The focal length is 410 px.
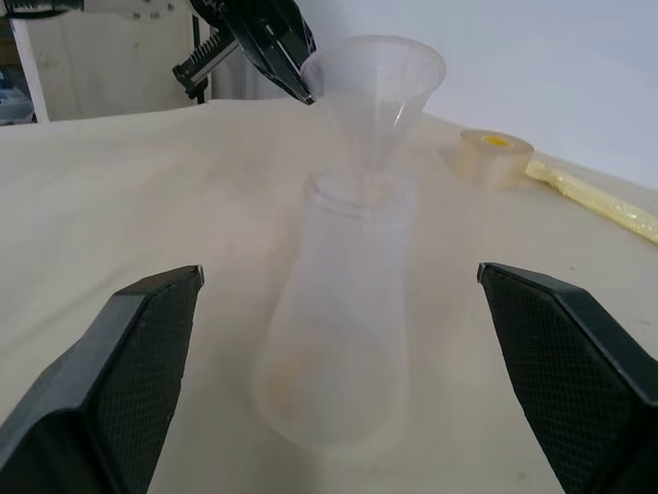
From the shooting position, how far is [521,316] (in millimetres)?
82

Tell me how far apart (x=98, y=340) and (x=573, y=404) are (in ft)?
0.255

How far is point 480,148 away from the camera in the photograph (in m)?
0.526

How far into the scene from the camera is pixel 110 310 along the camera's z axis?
0.070 m

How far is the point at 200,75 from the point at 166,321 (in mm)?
220

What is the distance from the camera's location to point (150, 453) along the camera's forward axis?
0.070 meters

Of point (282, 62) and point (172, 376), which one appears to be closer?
point (172, 376)

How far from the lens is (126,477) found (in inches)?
2.46

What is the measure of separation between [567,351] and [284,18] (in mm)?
217

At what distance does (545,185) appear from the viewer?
519mm

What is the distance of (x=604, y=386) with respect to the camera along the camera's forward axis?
6.0 cm

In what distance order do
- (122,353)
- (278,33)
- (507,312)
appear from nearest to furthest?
(122,353), (507,312), (278,33)

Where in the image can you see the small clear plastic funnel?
(375, 86)

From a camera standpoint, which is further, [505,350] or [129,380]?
[505,350]

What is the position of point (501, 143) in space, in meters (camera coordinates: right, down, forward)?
(0.246, -0.143, 0.560)

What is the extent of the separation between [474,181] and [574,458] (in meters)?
0.481

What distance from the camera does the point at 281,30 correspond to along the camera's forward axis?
219 mm

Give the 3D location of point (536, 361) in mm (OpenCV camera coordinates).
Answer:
(40, 22, 77)

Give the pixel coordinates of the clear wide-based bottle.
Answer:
[334, 329]
